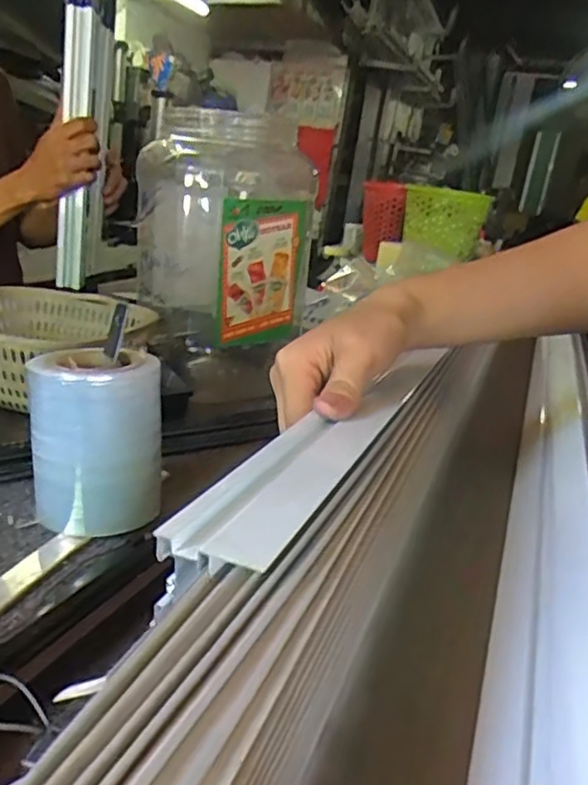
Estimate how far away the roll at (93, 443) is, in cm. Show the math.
Endpoints: (93, 347), (93, 538)
Real span ≈ 11.9 cm
Span in the image = 538 - 347 = 191 px
Focal length ≈ 650 px
Distance = focal length · real span / span in the image = 650 · 11.9 / 191 = 40.5 cm
